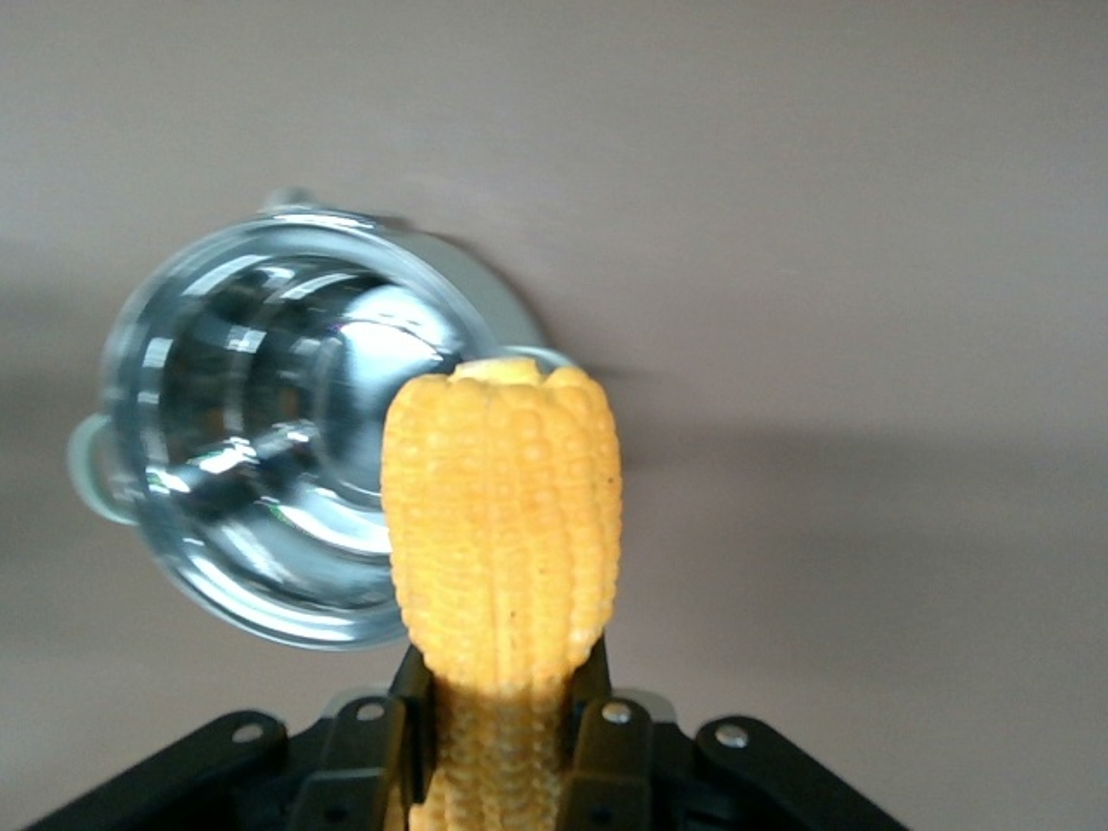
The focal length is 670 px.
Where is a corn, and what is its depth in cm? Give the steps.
Position in the image: (502, 483)
Opposite edges: (397, 594), (613, 594)
Span in pixels = 613 - 397 = 216 px
Physical span ≈ 4.2 cm
Depth = focal length · physical span / span in pixels = 670 · 4.2 / 216 = 13.0 cm
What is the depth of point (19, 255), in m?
0.509
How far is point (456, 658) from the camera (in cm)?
12.5
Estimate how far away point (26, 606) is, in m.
0.567
